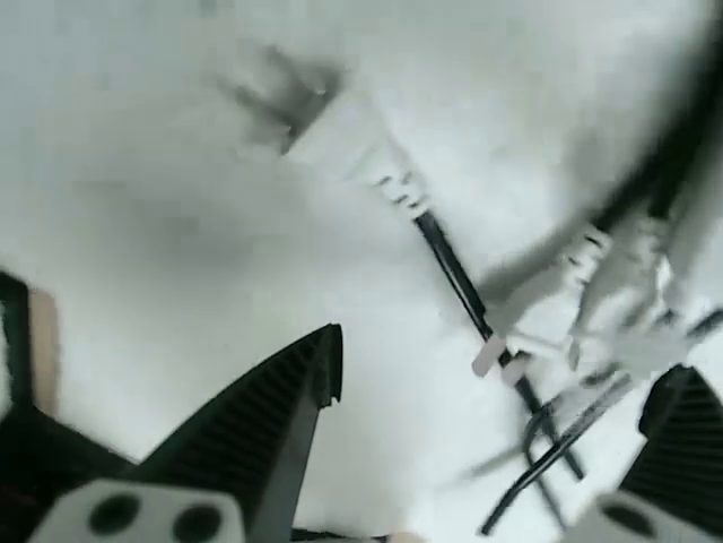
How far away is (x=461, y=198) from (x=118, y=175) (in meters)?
0.093

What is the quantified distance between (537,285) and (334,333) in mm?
59

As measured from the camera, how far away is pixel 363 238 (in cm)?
14.6

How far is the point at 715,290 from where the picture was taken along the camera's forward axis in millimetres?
115

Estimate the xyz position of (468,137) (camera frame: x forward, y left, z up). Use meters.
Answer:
(0.130, -0.029, 0.032)

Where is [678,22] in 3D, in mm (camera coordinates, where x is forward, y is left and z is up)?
(115, -73, 54)

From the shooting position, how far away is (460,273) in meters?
0.147

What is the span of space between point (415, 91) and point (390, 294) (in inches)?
2.39

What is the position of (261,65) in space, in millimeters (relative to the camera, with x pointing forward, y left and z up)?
(122, 22, 47)

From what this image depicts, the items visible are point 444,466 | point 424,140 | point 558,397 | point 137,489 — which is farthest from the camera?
point 444,466

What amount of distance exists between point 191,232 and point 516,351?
10.5cm

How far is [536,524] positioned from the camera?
0.712 feet

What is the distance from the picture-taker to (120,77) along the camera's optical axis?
0.411 feet

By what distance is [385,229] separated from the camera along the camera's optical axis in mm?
145

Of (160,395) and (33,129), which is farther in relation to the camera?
(160,395)

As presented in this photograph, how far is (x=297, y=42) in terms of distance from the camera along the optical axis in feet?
0.393

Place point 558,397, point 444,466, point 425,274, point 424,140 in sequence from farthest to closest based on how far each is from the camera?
1. point 444,466
2. point 558,397
3. point 425,274
4. point 424,140

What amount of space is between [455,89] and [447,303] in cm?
6.4

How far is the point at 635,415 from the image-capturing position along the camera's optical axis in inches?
7.13

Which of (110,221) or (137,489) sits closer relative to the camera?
(137,489)

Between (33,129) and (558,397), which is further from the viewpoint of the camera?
(558,397)

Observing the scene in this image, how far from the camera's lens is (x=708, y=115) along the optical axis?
123 mm

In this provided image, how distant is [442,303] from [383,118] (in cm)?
6.0
